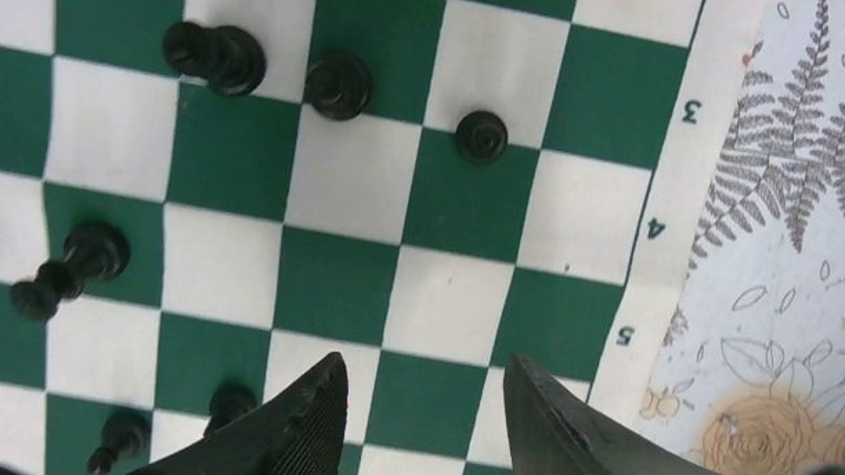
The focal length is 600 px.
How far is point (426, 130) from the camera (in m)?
0.183
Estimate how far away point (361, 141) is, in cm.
18.3
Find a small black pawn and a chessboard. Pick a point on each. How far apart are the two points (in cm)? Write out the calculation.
Small black pawn: pixel (96, 252), depth ≈ 18.1 cm
Chessboard: pixel (328, 238), depth ≈ 19.1 cm
Difference across the image ≈ 6.9 cm
Depth difference = 19.1 - 18.1 = 1.0 cm
Straight-line distance = sqrt(difference across the image^2 + depth difference^2) = sqrt(6.9^2 + 1.0^2) = 7.0 cm
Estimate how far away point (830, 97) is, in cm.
18.3
